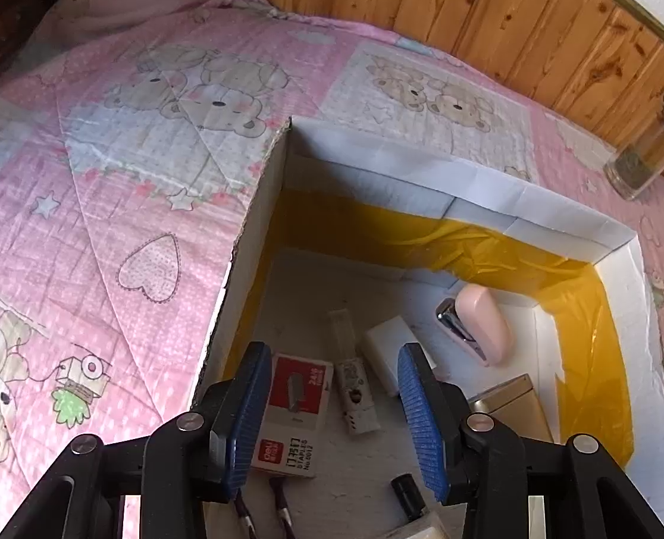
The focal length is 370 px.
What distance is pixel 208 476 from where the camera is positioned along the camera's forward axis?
6.5 cm

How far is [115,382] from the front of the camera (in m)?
0.19

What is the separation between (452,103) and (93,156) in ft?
1.27

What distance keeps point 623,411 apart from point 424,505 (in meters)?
0.13

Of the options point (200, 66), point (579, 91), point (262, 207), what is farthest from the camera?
point (579, 91)

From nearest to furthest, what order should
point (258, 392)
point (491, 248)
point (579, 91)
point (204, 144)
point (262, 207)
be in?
point (258, 392) < point (262, 207) < point (491, 248) < point (204, 144) < point (579, 91)

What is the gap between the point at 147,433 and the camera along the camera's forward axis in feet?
0.60

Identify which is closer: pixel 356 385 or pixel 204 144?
pixel 356 385

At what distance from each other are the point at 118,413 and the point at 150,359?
1.65 inches

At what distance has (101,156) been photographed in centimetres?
26.7

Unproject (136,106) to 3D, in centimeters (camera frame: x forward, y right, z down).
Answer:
(30.0, -19.4, -16.0)

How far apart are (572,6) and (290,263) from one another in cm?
48.6

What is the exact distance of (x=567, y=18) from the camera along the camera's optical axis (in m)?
0.33

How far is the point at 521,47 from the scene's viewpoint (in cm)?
39.1

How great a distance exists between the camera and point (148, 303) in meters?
0.22

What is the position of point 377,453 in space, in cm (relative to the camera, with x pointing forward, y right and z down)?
(20.4, 2.8, 11.3)

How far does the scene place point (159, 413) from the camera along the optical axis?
7.54 inches

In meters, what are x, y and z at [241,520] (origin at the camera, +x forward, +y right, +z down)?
(0.170, -0.051, 0.145)

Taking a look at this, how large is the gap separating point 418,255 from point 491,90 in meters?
0.35

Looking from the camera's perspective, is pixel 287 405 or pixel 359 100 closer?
pixel 287 405

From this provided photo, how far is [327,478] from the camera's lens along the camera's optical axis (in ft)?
0.63

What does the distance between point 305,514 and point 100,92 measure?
424 millimetres
